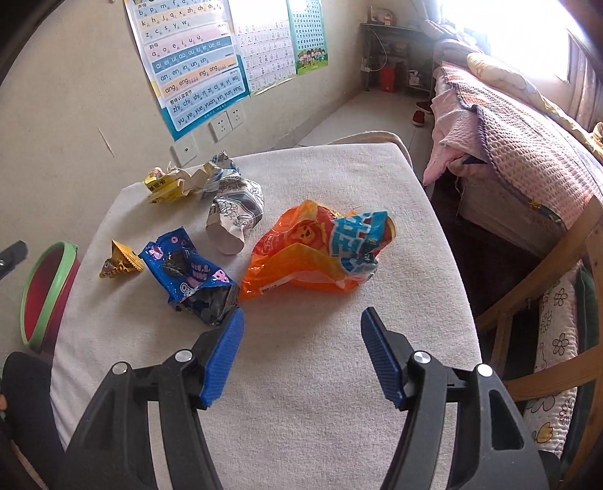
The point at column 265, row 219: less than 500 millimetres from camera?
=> yep
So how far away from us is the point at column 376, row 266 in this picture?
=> approx. 170 millimetres
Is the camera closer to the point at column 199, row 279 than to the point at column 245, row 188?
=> yep
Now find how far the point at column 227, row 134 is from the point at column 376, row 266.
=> approx. 861 millimetres
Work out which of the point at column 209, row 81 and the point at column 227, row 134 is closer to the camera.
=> the point at column 209, row 81
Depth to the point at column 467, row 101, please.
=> approx. 387 millimetres
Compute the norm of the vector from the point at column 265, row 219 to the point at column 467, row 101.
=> approx. 609 millimetres
